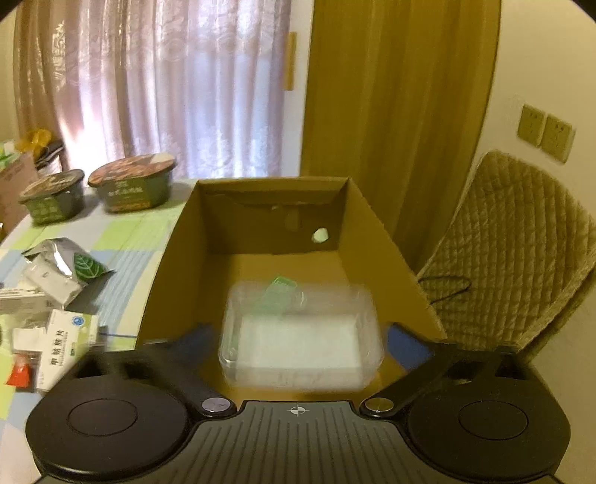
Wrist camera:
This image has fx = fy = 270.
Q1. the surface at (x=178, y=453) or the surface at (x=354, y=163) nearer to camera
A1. surface at (x=178, y=453)

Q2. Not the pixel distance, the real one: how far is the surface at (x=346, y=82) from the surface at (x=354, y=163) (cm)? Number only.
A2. 20.6

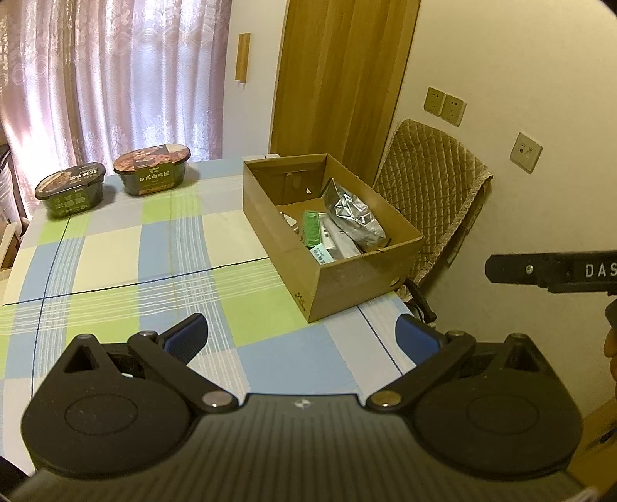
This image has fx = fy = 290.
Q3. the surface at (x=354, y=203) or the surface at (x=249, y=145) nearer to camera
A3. surface at (x=354, y=203)

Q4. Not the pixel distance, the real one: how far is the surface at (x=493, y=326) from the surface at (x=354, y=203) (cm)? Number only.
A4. 67.7

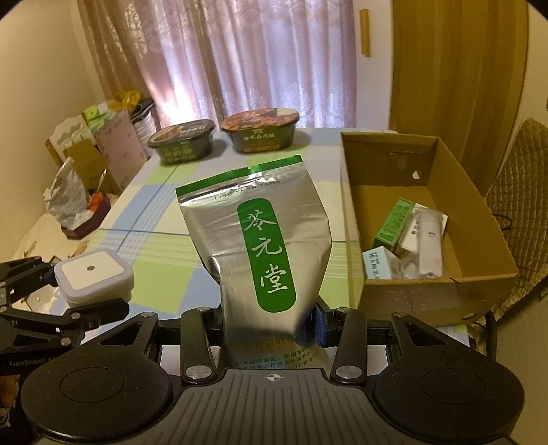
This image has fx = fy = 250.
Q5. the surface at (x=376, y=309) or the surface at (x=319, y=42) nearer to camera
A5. surface at (x=376, y=309)

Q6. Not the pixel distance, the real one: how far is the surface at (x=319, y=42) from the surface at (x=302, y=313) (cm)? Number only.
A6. 154.9

